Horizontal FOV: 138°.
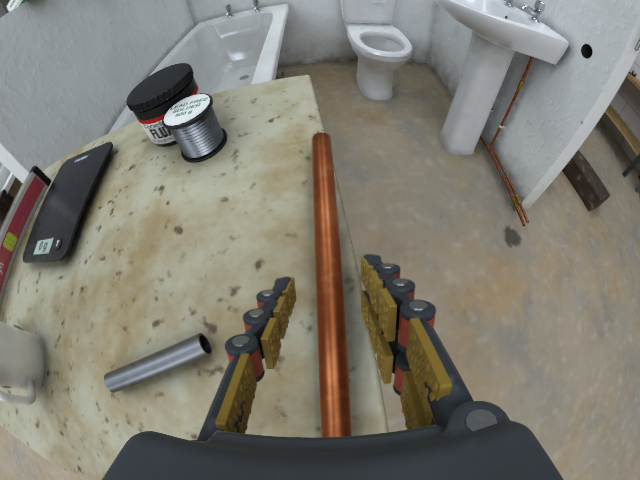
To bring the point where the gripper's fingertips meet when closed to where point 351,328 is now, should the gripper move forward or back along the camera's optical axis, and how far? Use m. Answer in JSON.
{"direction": "forward", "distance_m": 0.038}

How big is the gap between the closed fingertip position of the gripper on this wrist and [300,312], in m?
0.056

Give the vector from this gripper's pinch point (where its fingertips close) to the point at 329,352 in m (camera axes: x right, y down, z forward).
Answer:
(0.001, 0.042, 0.011)

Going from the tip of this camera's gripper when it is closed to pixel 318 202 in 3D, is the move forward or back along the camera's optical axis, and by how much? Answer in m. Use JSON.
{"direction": "forward", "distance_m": 0.070}

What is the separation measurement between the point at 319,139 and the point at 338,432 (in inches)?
10.59

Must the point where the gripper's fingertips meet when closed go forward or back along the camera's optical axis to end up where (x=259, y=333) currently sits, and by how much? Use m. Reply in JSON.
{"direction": "back", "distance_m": 0.048}

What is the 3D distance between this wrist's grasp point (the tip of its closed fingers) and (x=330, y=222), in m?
0.079

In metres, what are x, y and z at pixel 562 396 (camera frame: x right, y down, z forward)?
(1.088, 0.702, 0.682)

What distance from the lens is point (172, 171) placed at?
29.9cm

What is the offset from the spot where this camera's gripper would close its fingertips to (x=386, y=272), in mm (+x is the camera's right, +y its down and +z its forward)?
(31, -20, -22)

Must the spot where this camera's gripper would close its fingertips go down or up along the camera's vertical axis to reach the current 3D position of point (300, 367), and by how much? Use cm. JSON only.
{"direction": "down", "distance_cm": 6.2}

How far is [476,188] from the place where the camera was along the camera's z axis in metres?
1.194

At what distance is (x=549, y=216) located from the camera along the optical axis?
109.1 cm

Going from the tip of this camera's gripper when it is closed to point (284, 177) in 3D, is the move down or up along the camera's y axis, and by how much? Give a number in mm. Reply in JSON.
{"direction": "up", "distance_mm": 104}

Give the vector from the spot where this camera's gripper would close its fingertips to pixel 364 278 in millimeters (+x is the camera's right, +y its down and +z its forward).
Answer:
(23, -13, 1)

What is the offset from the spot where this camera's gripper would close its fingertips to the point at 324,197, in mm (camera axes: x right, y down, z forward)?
(-1, -75, 70)

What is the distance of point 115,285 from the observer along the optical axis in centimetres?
23.1

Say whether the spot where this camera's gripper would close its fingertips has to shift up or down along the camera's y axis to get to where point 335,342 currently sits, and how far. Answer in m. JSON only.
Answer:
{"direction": "down", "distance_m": 0.035}
